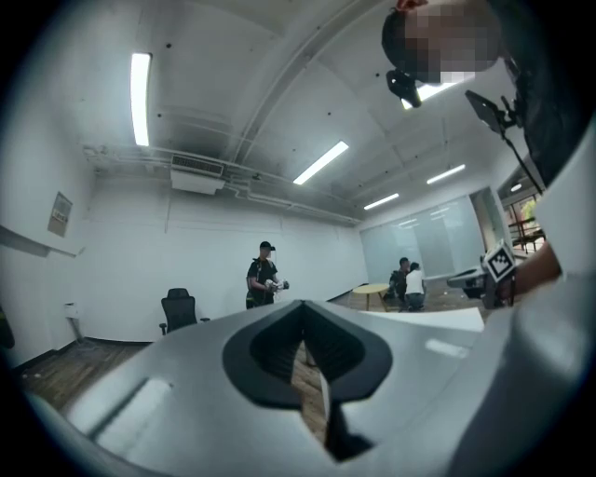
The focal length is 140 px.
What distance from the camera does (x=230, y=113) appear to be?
1.516 metres

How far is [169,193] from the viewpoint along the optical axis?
205.9 cm

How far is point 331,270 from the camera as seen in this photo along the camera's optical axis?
4.131 metres

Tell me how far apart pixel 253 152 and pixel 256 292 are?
2.538 m

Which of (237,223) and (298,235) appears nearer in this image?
(237,223)

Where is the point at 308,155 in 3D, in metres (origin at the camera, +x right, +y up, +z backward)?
(0.232, 1.730, -2.816)

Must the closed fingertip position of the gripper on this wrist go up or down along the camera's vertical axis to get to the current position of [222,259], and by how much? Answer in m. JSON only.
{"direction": "down", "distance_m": 0.411}

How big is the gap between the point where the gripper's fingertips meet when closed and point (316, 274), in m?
3.795

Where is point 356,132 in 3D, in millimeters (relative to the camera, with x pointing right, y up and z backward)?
(1145, 2011, -2305)

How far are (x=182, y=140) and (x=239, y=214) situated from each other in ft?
5.820

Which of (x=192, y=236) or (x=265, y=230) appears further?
(x=265, y=230)

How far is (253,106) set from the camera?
1511 millimetres

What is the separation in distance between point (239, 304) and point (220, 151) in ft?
9.314

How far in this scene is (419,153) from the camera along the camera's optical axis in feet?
9.170

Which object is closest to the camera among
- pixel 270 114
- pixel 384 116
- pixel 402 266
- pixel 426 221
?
pixel 270 114

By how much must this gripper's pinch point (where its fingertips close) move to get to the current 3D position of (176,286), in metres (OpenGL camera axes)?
(-2.009, -0.802, -1.710)

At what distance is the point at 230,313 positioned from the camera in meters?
2.233

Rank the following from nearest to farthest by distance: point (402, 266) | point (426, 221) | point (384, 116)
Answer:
point (384, 116), point (402, 266), point (426, 221)

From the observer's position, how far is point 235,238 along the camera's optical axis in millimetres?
2694

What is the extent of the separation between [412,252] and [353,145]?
148.33 inches

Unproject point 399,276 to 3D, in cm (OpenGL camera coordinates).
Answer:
(217.1, -89.5, -258.9)

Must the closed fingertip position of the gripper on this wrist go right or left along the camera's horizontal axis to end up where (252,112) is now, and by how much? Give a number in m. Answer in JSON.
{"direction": "left", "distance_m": 0.654}

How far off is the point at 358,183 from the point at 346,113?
2592 millimetres

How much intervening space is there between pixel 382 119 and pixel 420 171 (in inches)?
103.36

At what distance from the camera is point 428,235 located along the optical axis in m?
3.473

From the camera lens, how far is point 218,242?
2470 mm
